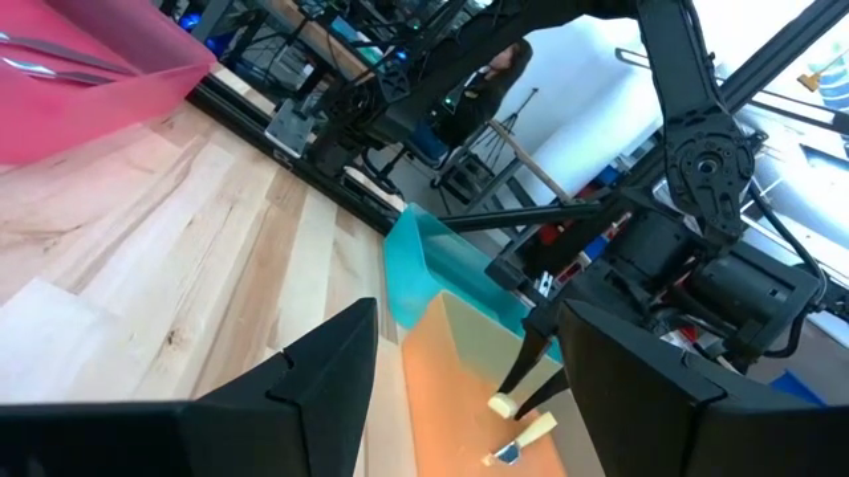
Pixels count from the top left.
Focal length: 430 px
need the TCP aimed at the utensil @ (33, 44), camera frame up or down?
up
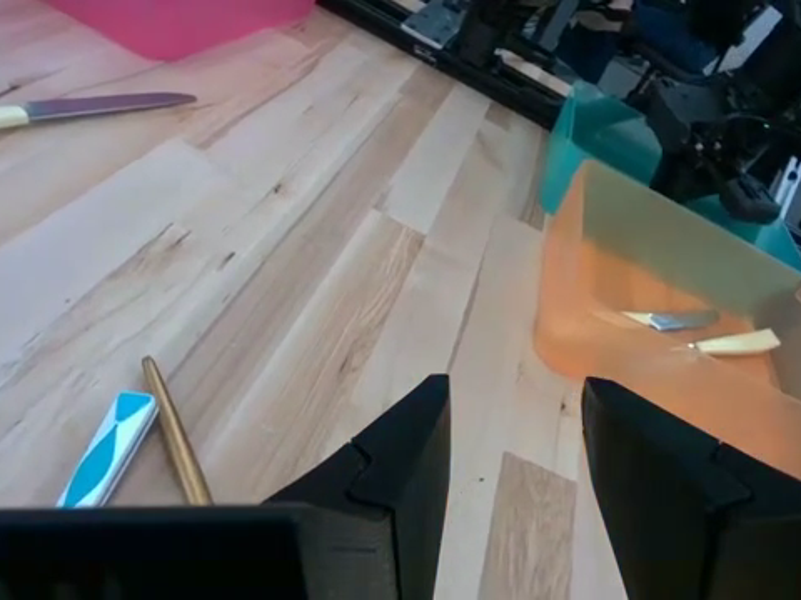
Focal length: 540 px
need the TCP aimed at the blue-patterned handle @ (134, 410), camera frame up or down?
down
